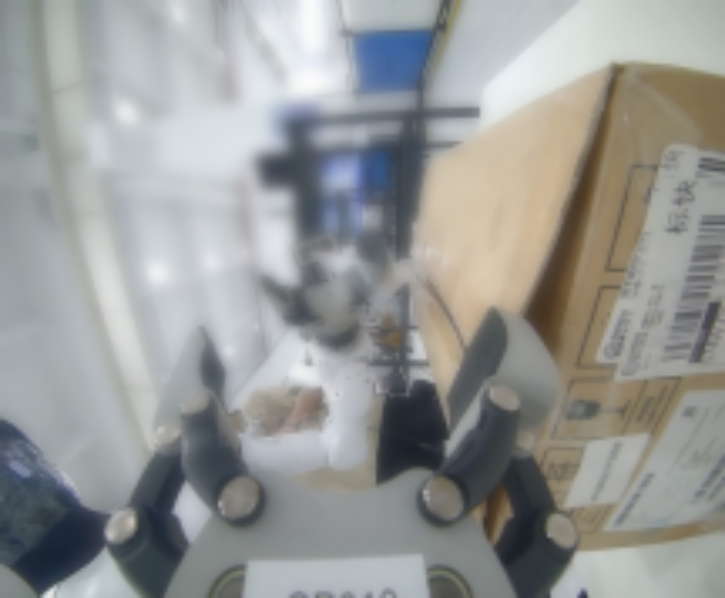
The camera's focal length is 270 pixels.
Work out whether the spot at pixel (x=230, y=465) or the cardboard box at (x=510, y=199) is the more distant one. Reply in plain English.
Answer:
Of the spot at pixel (x=230, y=465) and the cardboard box at (x=510, y=199), the one with the larger depth is the cardboard box at (x=510, y=199).
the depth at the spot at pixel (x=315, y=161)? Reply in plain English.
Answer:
The scene depth at the spot at pixel (x=315, y=161) is 38.5 inches.
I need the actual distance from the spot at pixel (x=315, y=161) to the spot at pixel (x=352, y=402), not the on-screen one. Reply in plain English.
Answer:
From the spot at pixel (x=315, y=161) to the spot at pixel (x=352, y=402) it is 34.2 inches.
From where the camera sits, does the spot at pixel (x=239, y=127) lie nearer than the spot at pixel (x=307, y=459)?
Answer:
no
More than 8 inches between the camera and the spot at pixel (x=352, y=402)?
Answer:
yes
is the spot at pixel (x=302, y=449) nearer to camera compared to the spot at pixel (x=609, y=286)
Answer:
no
